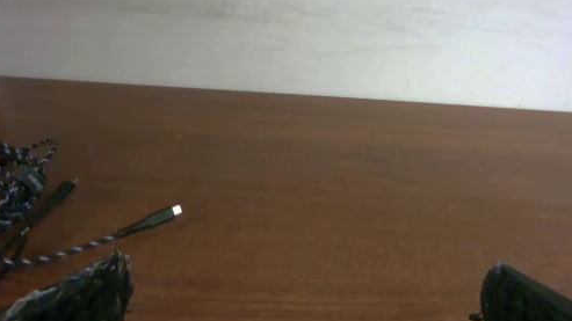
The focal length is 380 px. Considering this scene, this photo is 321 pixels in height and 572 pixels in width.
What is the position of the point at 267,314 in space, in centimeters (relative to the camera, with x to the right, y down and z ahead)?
(-1.3, 11.3, 28.0)

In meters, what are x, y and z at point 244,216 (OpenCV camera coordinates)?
(-0.039, 0.054, 0.370)

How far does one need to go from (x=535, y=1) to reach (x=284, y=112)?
0.40 m

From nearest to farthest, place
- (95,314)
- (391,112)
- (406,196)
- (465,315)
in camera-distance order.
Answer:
(95,314)
(465,315)
(406,196)
(391,112)

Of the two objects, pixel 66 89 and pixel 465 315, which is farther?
pixel 66 89

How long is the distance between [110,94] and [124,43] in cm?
8.4

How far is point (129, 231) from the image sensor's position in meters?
0.35

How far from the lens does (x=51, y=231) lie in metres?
0.35

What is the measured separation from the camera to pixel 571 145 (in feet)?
1.62

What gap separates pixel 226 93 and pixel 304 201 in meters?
0.29

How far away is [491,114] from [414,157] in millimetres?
210

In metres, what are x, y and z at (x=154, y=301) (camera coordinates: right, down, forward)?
(-0.097, 0.105, 0.289)

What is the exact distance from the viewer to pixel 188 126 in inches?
20.37

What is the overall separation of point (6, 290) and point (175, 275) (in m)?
0.12

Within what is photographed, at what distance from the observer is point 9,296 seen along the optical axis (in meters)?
0.29

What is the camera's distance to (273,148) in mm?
475

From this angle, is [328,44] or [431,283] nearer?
[431,283]

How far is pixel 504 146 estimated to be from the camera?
48.9 cm

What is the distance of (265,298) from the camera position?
29.1cm

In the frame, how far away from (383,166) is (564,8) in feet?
1.22

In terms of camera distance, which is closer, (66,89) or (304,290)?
(304,290)

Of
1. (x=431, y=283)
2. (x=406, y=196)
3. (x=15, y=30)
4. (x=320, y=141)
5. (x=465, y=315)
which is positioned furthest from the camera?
(x=15, y=30)

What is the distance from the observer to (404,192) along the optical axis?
40.3cm
